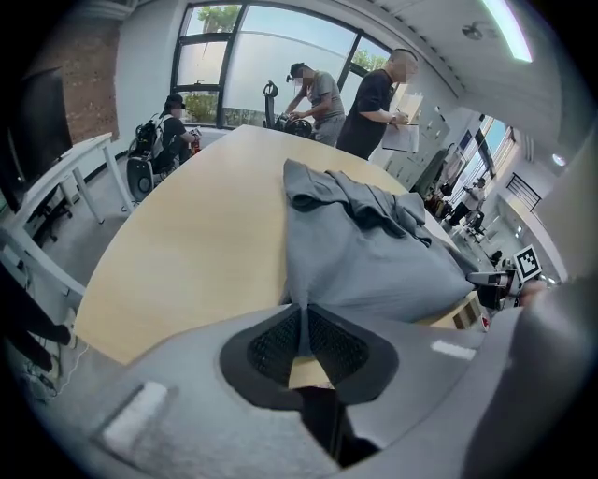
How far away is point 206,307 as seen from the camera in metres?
0.103

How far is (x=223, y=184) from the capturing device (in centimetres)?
22.4

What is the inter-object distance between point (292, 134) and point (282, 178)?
143.2cm

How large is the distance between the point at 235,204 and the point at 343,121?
164.9cm

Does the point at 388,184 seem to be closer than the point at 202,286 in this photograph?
No

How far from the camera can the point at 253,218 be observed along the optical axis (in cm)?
19.0

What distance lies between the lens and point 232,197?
20.6cm

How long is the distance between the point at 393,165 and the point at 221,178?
2.420 metres

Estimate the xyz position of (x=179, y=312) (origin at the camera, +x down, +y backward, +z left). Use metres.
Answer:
(0.067, -0.090, 0.104)

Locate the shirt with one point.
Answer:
(364, 254)

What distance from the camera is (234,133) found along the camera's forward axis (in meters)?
0.475

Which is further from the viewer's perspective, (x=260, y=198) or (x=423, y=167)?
(x=423, y=167)

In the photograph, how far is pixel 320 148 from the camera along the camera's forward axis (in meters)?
0.659

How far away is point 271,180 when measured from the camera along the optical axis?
27.9 cm

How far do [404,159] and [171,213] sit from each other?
261.4 centimetres

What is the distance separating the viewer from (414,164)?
1765mm

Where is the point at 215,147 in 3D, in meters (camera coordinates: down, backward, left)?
(-0.257, -0.332, 0.247)

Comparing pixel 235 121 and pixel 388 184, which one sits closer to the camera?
pixel 388 184
